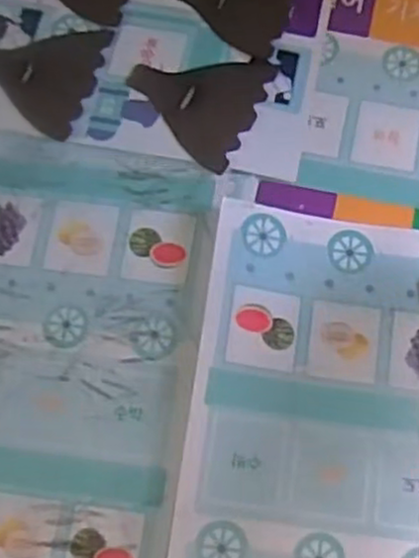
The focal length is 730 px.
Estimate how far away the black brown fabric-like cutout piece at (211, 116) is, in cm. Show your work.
Edges: (127, 78), (275, 77)
Physical size: about 13.7 cm
Size in the image = sqrt((275 - 127)^2 + (78 - 77)^2) = 148 px
Depth = focal length * physical size / size in the image = 730 * 13.7 / 148 = 67.6 cm
